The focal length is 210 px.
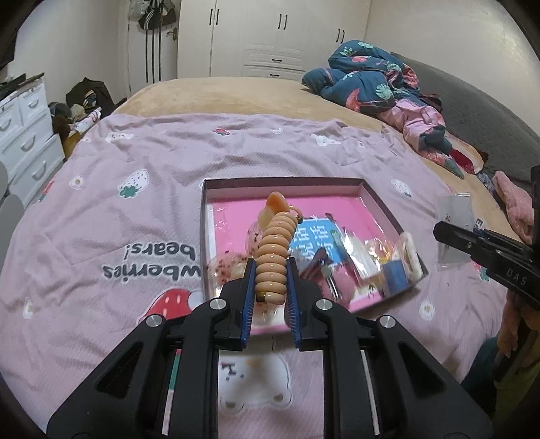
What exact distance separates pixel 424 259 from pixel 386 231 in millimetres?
96

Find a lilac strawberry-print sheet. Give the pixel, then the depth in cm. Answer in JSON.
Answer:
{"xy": [135, 216], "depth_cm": 26.5}

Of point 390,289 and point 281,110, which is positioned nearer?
point 390,289

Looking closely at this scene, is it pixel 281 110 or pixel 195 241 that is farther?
pixel 281 110

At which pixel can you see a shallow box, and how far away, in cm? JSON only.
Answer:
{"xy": [287, 184], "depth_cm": 34.9}

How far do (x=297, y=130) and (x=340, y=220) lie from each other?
1.107 feet

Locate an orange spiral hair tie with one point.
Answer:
[274, 250]

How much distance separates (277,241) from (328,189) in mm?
281

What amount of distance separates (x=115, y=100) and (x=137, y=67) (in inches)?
22.77

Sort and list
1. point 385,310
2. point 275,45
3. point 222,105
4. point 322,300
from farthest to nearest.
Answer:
point 275,45, point 222,105, point 385,310, point 322,300

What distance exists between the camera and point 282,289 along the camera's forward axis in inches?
4.01

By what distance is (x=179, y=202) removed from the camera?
0.988 feet

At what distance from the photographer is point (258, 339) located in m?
0.191

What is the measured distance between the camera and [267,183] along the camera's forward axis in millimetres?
338

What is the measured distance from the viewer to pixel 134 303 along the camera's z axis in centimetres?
18.8

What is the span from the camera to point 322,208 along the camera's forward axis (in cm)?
35.5

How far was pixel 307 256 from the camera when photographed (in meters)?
0.276

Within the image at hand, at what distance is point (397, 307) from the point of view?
0.229m

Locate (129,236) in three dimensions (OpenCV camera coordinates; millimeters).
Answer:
(-197, 30, 242)

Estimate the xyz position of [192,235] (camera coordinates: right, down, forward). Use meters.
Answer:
(-0.104, 0.027, 0.266)
